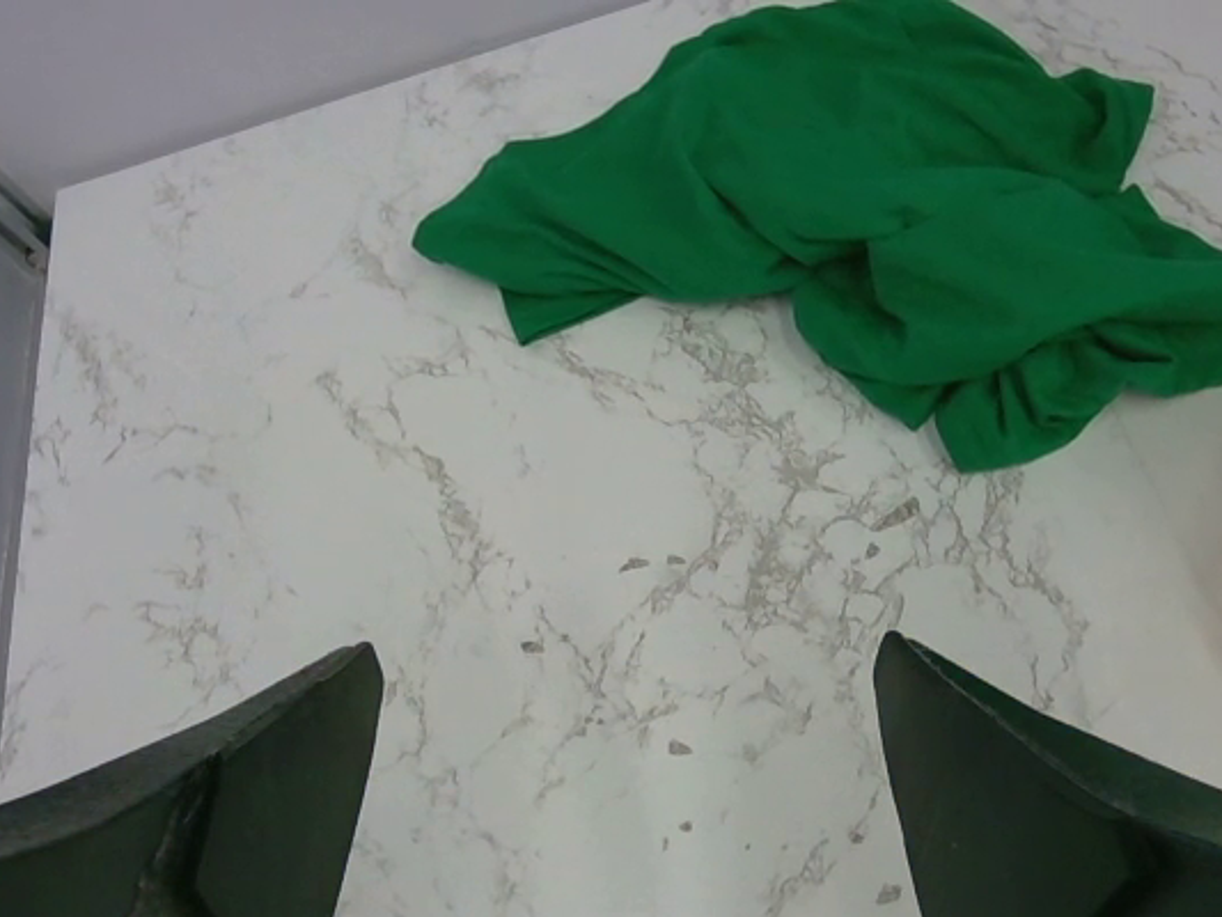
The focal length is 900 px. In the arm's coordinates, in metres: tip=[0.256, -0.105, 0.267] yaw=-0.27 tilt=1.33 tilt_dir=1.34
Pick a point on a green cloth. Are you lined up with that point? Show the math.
Green cloth: pixel (874, 161)
Where the gripper would land if lowered vertically: (734, 858)
Error right in the image ≈ 0.092 m
Error up in the image ≈ 0.326 m
Image right, in the arm's axes = (cos(yaw), sin(yaw)) = (cos(-0.27), sin(-0.27)) = (0.964, -0.267)
Image up, in the arm's axes = (-sin(yaw), cos(yaw)) = (0.267, 0.964)
Move = error right * image right + error up * image up = 0.092 * (0.964, -0.267) + 0.326 * (0.267, 0.964) = (0.176, 0.290) m
New position = tip + move = (0.256, -0.105) + (0.176, 0.290) = (0.432, 0.185) m
Distance to move = sqrt(0.176^2 + 0.290^2) = 0.339 m
Lined up (within 0.02 m)? 0.339 >= 0.02, so no
